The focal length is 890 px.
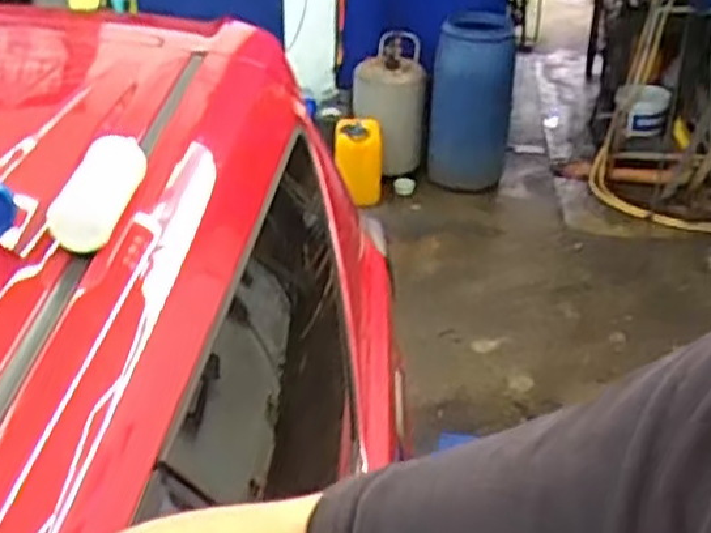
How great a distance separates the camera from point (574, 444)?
0.280 metres

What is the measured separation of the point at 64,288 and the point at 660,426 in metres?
0.701

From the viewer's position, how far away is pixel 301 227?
9.585 feet

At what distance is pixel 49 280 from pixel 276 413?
2027 mm

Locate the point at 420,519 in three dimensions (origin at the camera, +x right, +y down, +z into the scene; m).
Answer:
(0.022, 0.088, 0.312)

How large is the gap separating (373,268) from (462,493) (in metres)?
1.520

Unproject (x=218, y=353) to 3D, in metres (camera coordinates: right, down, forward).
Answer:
(-0.414, 0.263, 2.680)

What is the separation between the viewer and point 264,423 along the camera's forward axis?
2791mm

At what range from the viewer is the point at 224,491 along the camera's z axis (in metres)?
2.775

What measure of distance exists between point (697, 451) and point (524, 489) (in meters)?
0.061

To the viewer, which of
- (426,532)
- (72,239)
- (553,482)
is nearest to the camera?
(553,482)

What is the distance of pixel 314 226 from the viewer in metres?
2.918

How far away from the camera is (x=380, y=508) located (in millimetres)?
326

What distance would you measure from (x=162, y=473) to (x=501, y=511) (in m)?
0.457

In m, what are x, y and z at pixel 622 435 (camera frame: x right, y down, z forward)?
(0.079, 0.050, 0.267)

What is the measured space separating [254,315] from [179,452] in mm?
496

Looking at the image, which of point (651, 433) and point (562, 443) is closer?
point (651, 433)

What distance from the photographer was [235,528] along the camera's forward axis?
1.136 feet

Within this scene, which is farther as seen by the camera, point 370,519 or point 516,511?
point 370,519

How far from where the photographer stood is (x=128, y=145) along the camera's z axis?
91.7cm

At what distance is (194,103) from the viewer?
2.266 meters

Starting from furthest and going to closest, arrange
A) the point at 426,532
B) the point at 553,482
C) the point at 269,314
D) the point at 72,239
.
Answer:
the point at 269,314
the point at 72,239
the point at 426,532
the point at 553,482
